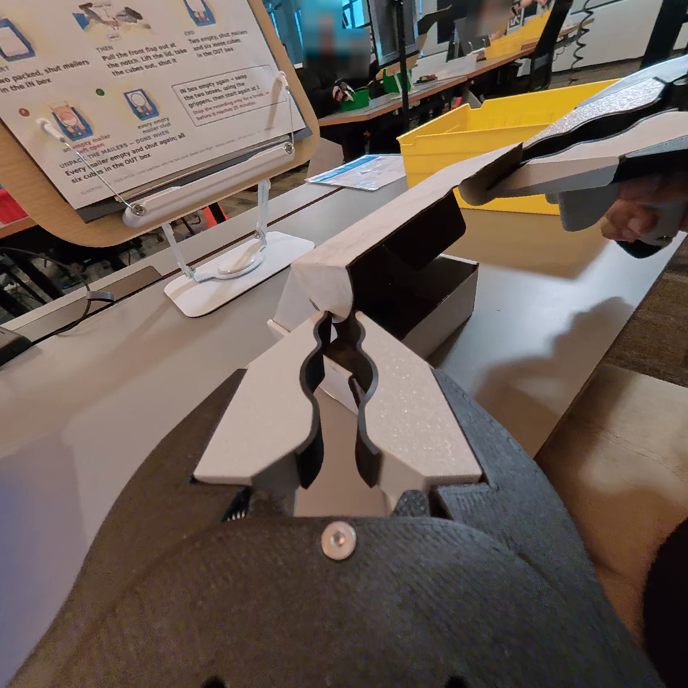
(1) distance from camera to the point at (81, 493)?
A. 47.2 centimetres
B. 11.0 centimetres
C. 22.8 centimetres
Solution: C.
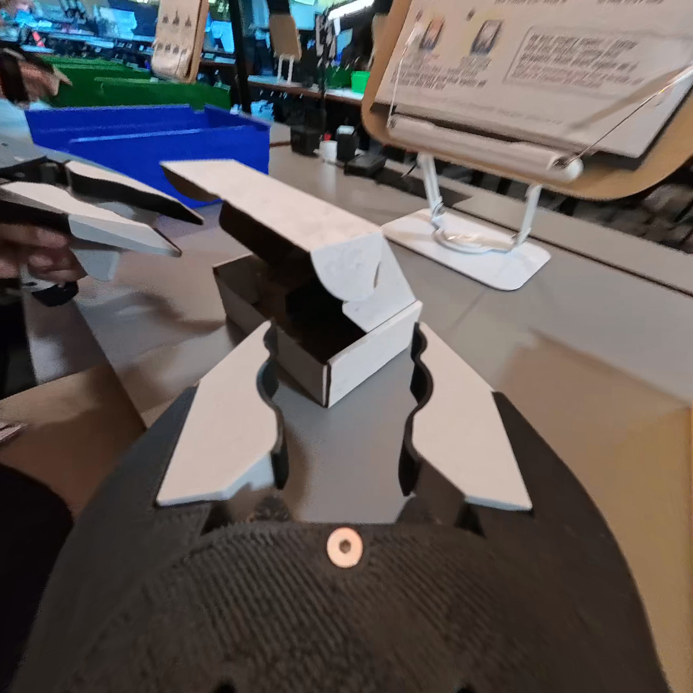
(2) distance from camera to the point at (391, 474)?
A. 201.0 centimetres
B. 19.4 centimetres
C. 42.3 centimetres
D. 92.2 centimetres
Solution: B.
